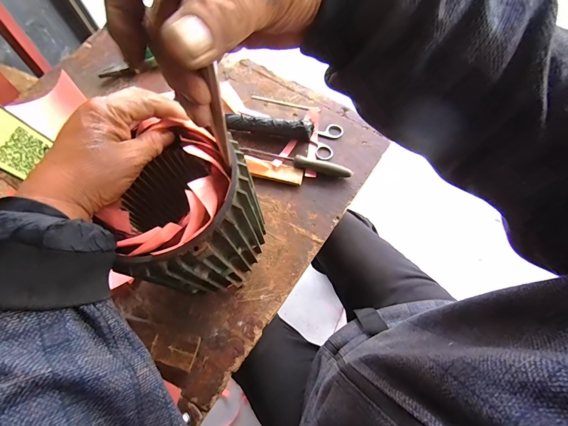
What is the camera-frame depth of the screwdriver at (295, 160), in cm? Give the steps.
Edge pixels: (240, 147), (352, 175)
Actual span across the line of sight ≈ 21.7 cm
Span in the image = √((352 − 240)² + (175 − 147)²) = 115 px
Focal length ≈ 300 px
Distance from the camera = focal length × actual span ÷ span in the image = 300 × 21.7 ÷ 115 = 56.6 cm
